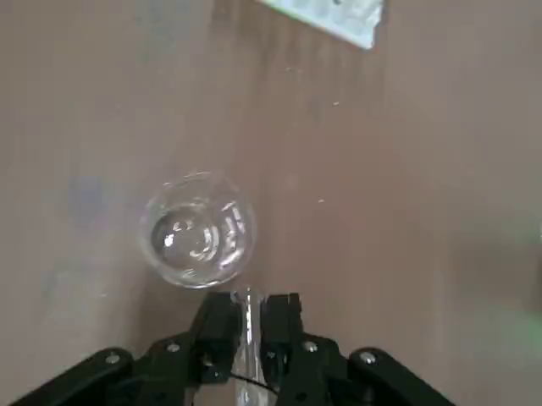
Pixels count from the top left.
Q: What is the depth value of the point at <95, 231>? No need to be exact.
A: 0.29 m
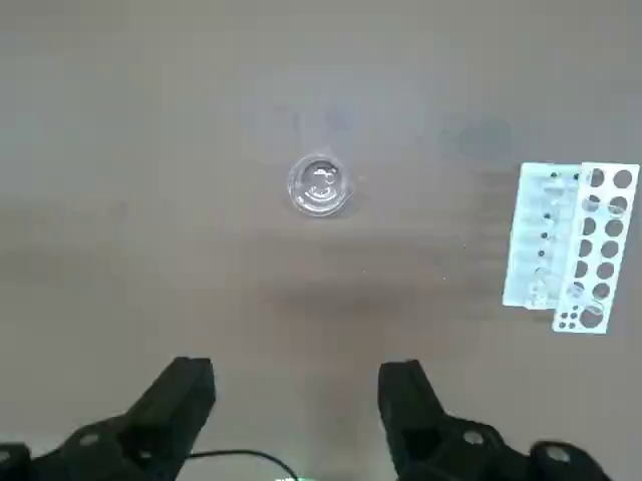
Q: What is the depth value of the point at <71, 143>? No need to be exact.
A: 0.58 m
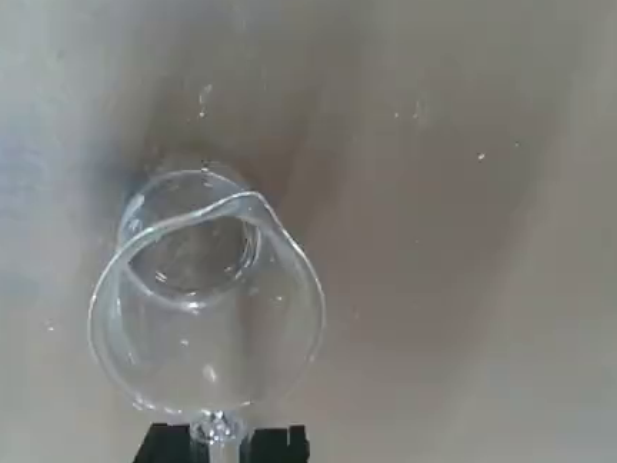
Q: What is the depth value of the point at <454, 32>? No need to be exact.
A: 0.27 m
